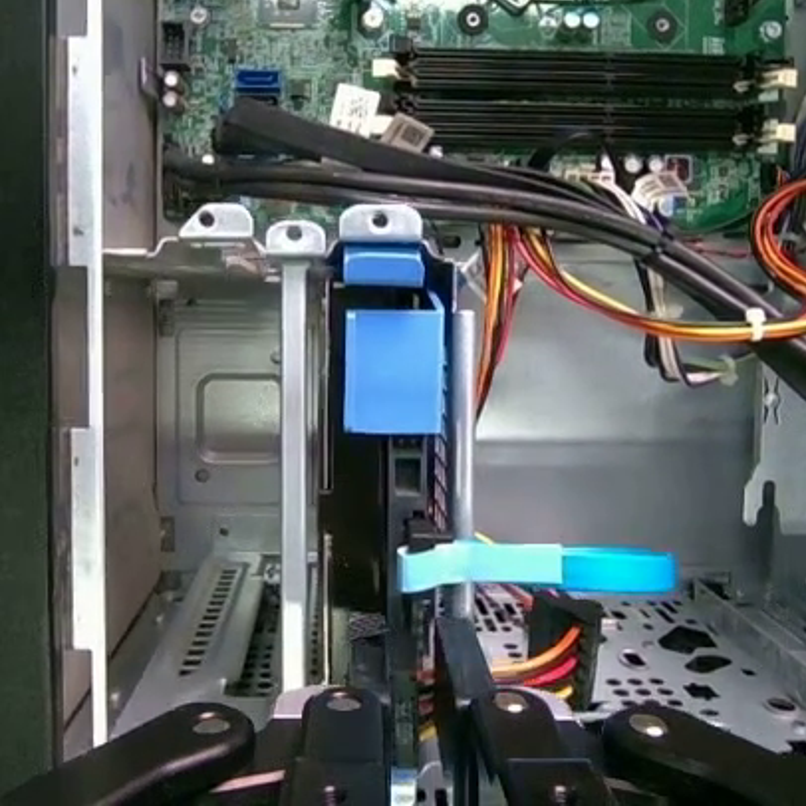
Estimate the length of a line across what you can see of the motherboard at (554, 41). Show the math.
True span: about 24.1 cm
Opposite edges: (161, 41), (783, 41)
Apparent span = 783 - 161 = 622 px
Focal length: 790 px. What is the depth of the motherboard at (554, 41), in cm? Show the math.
Depth = focal length * true span / apparent span = 790 * 24.1 / 622 = 30.6 cm
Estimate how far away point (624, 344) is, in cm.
32.7
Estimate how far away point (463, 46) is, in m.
0.302
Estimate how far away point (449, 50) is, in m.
0.296
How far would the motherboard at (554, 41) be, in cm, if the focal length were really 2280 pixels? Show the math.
Depth = focal length * true span / apparent span = 2280 * 24.1 / 622 = 88.3 cm
